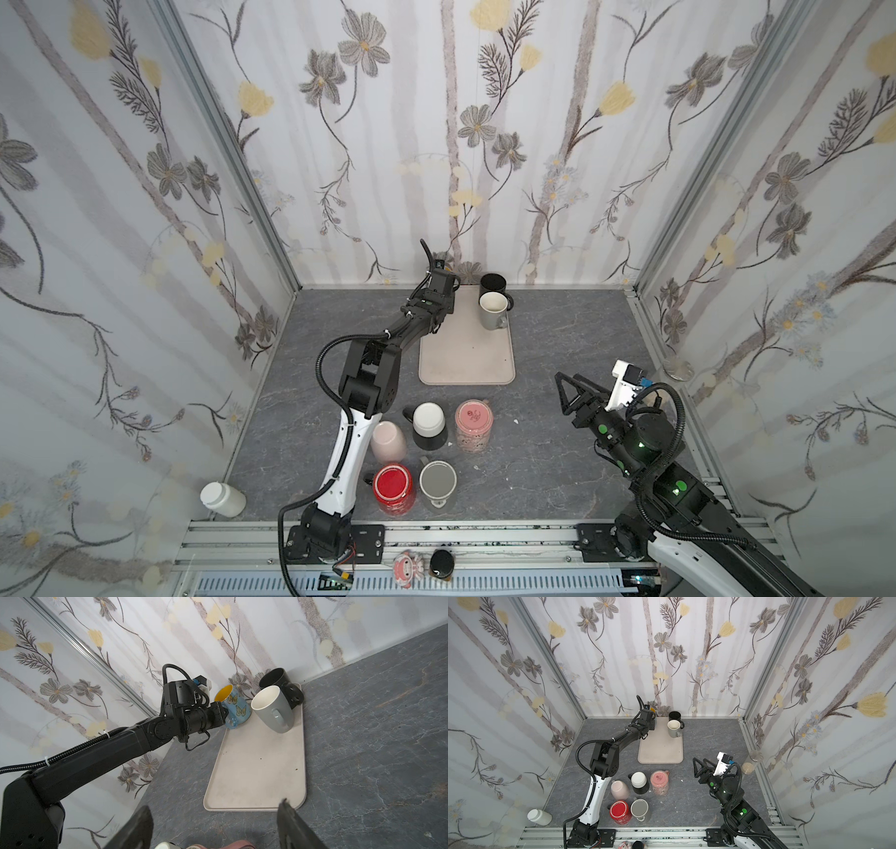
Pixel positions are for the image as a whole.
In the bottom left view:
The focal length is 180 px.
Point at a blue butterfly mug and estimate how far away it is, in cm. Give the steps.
Position in the image: (236, 706)
Edges: (220, 690), (242, 723)
Apparent span = √((242 - 220)² + (723 - 690)²) = 40 px
Real span ≈ 13.7 cm
Depth = focal length · real span / apparent span = 180 · 13.7 / 40 = 61.6 cm
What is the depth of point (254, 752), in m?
0.49
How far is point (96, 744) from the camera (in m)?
0.35
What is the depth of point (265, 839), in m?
0.33
